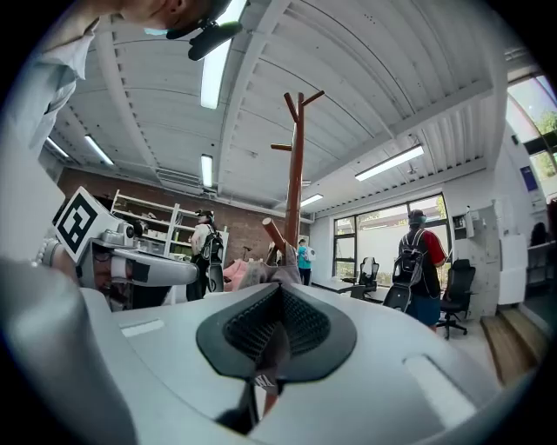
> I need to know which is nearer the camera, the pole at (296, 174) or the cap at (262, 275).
cap
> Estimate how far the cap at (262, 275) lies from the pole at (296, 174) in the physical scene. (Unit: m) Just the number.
0.24
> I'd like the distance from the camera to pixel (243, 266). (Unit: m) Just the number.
3.22
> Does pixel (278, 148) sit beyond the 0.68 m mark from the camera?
no
